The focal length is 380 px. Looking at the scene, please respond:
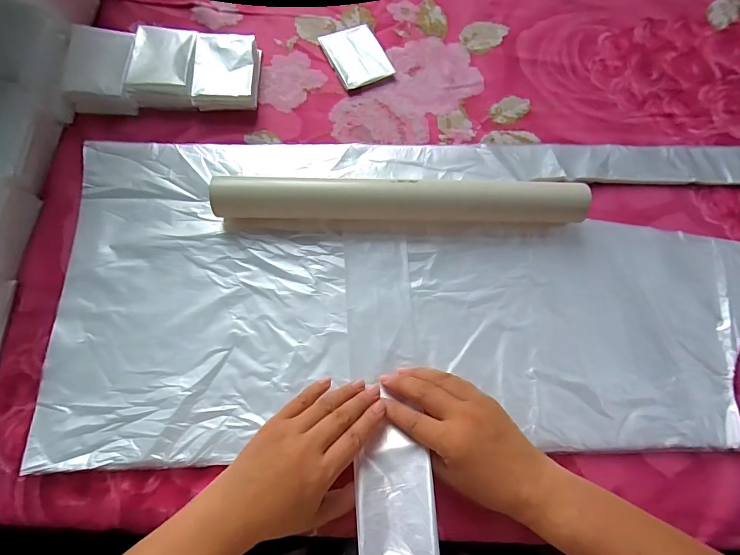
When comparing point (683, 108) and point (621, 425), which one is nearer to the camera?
point (621, 425)

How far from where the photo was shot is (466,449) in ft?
0.909

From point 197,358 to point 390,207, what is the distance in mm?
228

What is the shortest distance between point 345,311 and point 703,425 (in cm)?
33.3

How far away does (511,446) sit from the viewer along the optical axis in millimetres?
282

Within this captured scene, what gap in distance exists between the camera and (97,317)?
1.149 ft

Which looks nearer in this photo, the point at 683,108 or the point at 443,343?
the point at 443,343

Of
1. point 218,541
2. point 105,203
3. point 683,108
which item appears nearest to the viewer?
point 218,541

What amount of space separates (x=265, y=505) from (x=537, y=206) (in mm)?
351

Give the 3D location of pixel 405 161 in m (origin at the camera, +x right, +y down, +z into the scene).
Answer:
(0.038, -0.125, 0.411)

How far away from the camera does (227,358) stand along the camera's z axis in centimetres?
34.7

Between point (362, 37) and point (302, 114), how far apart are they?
0.422 ft

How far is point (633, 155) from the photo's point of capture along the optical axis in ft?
1.382

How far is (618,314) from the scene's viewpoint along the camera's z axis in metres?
0.368

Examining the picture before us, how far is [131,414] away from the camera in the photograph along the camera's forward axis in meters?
0.329

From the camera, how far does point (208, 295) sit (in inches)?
14.20

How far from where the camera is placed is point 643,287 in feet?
1.232

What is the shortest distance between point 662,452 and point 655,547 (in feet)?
0.367

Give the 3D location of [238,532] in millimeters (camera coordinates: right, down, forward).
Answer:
(-90, 174, 262)

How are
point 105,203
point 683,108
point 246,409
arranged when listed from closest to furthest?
point 246,409, point 105,203, point 683,108

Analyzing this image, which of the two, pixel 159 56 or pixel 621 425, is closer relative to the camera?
pixel 621 425

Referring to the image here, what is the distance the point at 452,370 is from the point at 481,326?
52 mm

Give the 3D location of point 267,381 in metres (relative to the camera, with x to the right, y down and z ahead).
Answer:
(-0.092, 0.093, 0.344)
